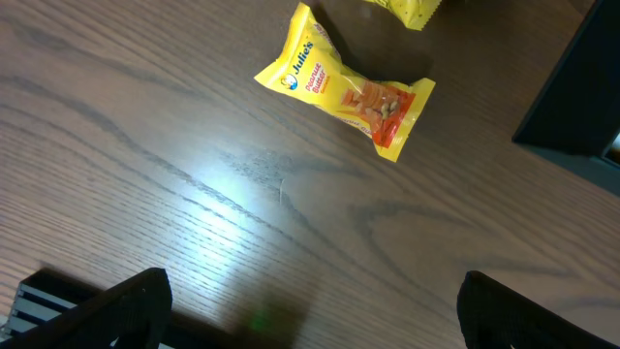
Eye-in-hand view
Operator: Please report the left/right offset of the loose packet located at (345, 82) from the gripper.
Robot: 2.3 cm right
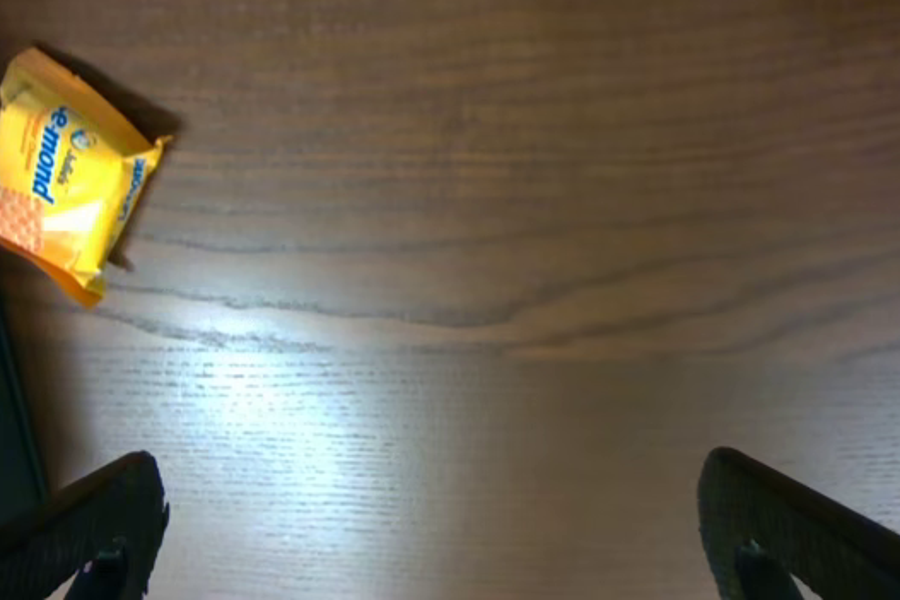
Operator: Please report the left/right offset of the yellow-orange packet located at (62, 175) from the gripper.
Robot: 13.5 cm left
